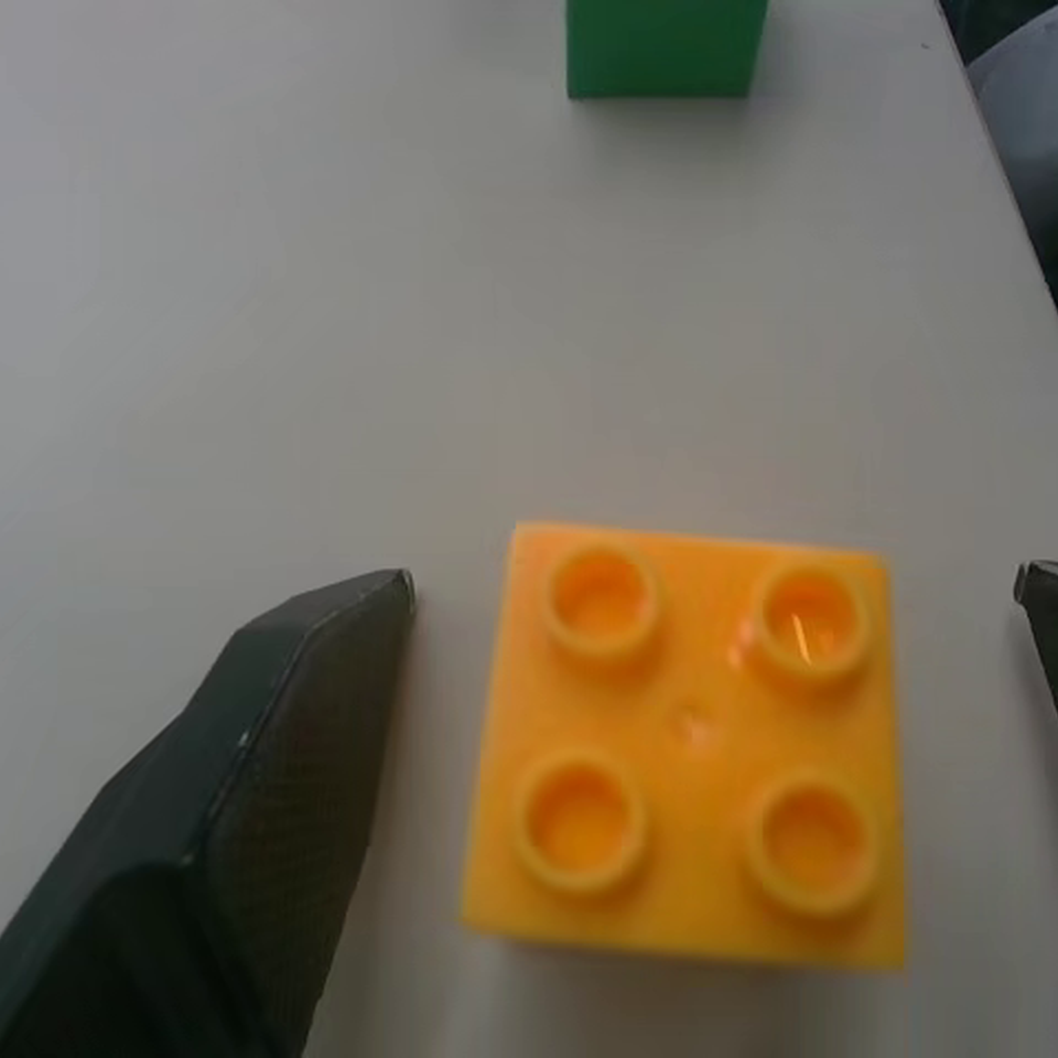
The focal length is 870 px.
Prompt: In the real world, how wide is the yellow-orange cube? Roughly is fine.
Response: 3 cm.

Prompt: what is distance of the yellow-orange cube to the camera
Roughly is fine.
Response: 7 cm.

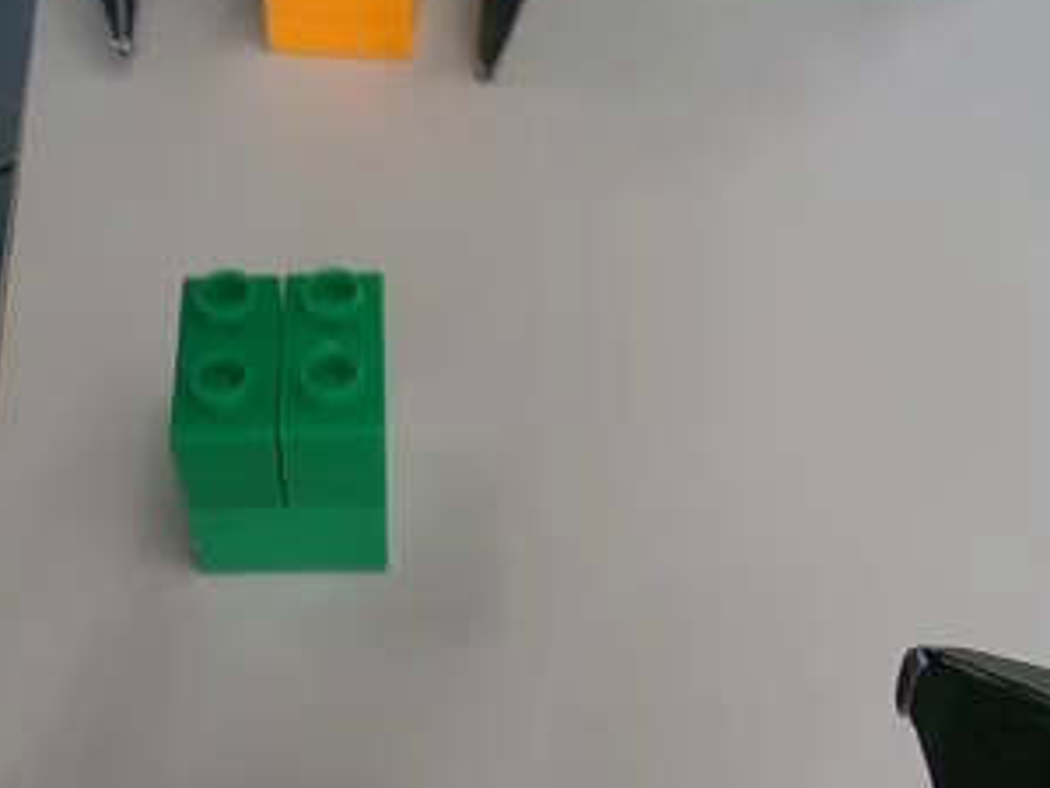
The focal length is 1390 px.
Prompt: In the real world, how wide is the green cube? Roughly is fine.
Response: 3 cm.

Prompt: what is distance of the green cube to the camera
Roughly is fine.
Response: 19 cm.

